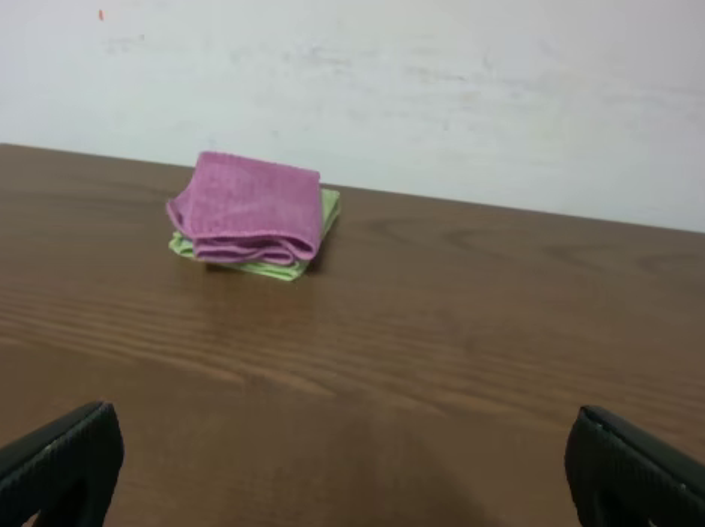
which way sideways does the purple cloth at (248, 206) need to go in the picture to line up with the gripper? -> right
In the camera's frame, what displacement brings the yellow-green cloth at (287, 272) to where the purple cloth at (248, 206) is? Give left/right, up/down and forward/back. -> left: 33 millimeters / up: 58 millimeters / back: 10 millimeters
